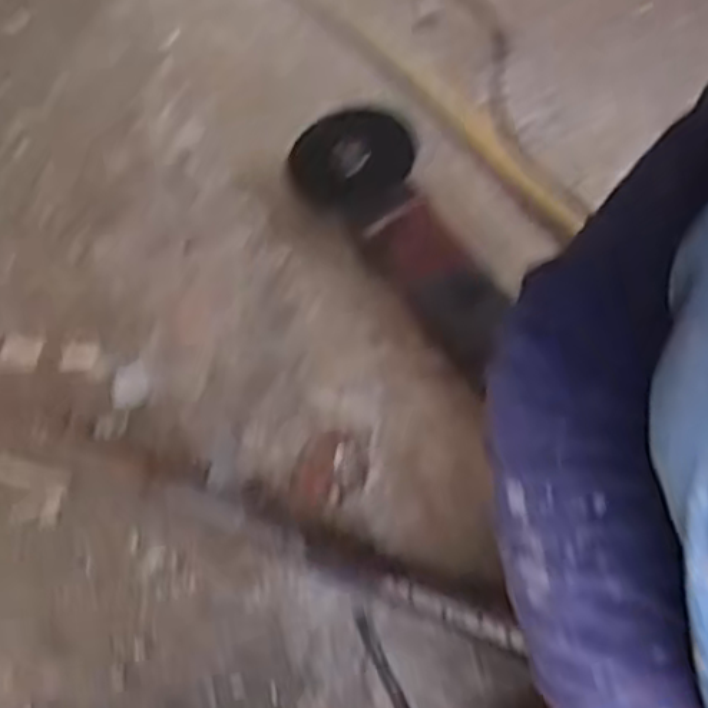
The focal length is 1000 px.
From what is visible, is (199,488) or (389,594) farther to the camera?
(199,488)

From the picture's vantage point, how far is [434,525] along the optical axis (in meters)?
0.65

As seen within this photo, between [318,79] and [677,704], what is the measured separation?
877mm

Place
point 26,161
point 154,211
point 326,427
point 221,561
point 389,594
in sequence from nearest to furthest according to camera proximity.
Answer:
point 389,594 < point 221,561 < point 326,427 < point 154,211 < point 26,161

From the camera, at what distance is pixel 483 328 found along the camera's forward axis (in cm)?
69.0

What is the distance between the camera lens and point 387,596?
579 millimetres

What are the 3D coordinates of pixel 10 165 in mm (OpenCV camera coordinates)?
(-341, -183, 1049)

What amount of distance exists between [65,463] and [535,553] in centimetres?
49.3

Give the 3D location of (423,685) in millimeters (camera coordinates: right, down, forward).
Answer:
(40, 191, 556)

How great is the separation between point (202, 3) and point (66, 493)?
2.309 ft

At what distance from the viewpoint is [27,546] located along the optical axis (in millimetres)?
732

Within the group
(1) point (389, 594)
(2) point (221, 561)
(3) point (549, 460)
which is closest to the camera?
(3) point (549, 460)

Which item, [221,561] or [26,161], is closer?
[221,561]

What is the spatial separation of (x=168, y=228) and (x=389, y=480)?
354 millimetres

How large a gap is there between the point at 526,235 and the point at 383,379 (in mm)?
226

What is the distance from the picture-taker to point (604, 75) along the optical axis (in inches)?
44.60

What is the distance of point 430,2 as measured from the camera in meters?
1.22

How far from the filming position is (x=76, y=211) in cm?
97.0

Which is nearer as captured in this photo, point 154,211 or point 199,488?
point 199,488

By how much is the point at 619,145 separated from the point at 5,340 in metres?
0.60

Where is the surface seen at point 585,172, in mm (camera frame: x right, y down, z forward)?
(215, -164, 957)

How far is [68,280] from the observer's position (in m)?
0.91

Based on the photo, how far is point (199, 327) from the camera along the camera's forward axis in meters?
0.82
